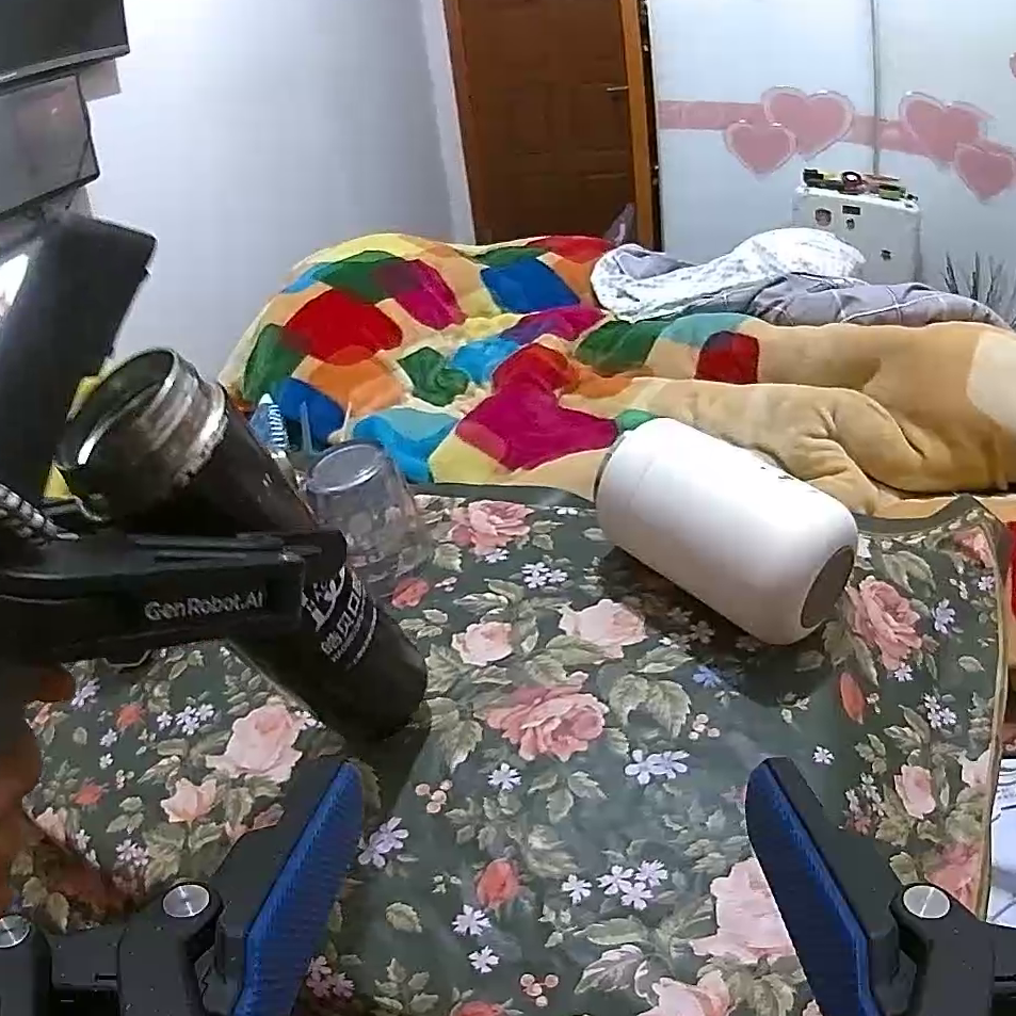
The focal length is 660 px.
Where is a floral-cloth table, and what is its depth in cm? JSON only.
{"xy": [623, 784], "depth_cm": 30.3}
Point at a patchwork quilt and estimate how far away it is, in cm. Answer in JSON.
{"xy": [568, 368], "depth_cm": 78.6}
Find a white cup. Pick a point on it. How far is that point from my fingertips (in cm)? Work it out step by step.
Where the fingertips would meet: pixel (553, 786), depth ≈ 12.9 cm
White cup: pixel (729, 529), depth ≈ 31.4 cm
Ahead = object depth - fingertip depth = 31.4 - 12.9 = 18.5 cm
Right of the fingertips ≈ 8.8 cm
Down from the fingertips ≈ -7.3 cm
Total distance = sqrt(ahead^2 + right^2 + down^2) = sqrt(18.5^2 + 8.8^2 + (-7.3)^2) = 21.7 cm
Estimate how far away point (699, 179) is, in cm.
176.8
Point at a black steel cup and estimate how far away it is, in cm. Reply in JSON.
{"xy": [243, 518], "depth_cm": 19.0}
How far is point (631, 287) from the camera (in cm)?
99.5
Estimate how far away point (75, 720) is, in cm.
37.1
